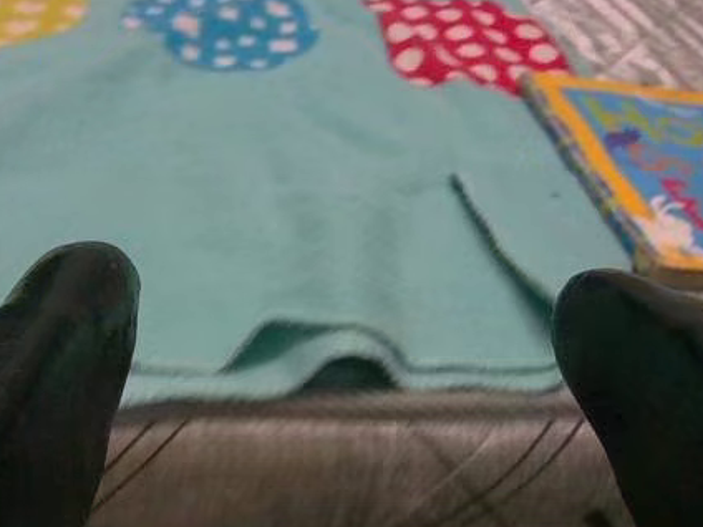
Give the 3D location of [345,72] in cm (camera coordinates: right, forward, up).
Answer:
(-0.4, 41.9, 11.9)

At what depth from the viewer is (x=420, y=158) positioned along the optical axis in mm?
356

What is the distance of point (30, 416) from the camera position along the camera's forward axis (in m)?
0.06

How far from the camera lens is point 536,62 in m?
0.48

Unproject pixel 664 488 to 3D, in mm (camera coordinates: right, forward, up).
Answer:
(35, 78, -25)

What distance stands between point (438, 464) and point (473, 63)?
0.996ft

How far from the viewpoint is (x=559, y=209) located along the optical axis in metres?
0.34

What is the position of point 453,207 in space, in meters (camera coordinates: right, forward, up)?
(0.048, 0.325, 0.026)

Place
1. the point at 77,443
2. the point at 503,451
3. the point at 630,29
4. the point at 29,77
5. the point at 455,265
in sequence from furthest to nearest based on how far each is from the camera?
1. the point at 630,29
2. the point at 29,77
3. the point at 455,265
4. the point at 503,451
5. the point at 77,443

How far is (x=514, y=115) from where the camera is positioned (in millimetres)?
413

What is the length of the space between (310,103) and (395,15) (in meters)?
0.16

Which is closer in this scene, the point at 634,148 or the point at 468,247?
the point at 468,247

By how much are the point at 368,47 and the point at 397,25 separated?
0.146ft

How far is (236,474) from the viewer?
0.23 m

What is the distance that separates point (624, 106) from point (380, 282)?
259mm

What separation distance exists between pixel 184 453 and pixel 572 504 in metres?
0.15

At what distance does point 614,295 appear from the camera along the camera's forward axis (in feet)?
0.30

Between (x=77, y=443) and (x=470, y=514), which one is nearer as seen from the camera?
(x=77, y=443)

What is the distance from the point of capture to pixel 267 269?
0.27 meters

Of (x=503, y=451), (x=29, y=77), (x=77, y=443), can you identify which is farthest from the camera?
(x=29, y=77)

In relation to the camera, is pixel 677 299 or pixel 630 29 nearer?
pixel 677 299

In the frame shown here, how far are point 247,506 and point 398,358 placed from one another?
75mm

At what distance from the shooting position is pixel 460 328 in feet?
0.87
